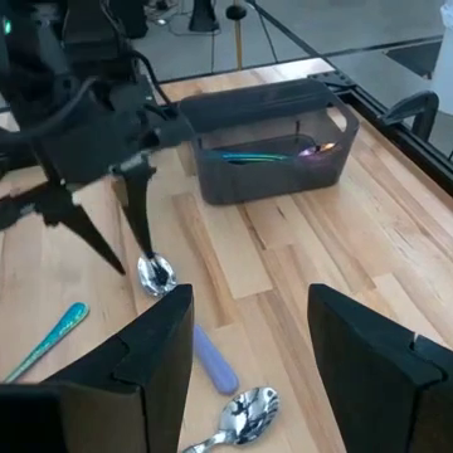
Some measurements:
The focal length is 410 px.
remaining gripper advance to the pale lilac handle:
0.181 meters
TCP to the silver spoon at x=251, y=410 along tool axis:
0.141 meters
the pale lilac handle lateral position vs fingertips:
0.010 meters to the left
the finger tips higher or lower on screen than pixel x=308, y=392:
higher
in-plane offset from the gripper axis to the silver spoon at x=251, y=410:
0.013 meters to the right, 0.178 meters down
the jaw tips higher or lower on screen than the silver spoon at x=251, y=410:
higher
